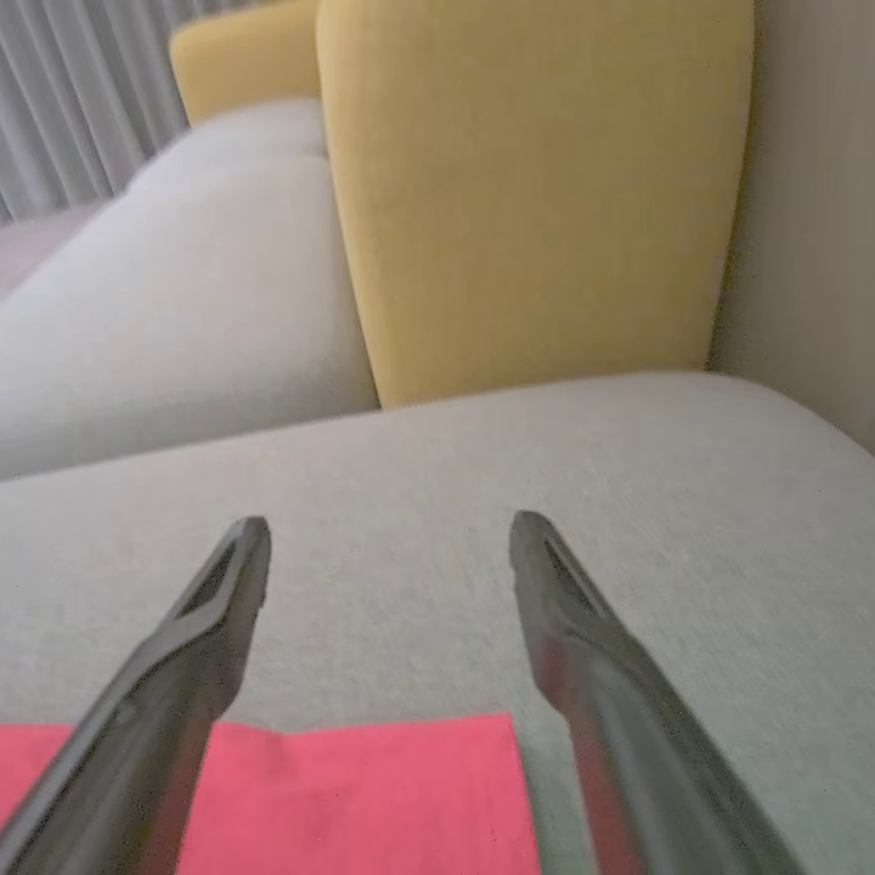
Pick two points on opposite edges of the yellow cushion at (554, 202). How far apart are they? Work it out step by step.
True size: about 30.5 cm
Opposite edges: (339, 202), (734, 202)
Size in the image = 734 - 339 = 395 px
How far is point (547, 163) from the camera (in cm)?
42.2
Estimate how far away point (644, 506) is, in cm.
31.3
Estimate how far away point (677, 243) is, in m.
0.47
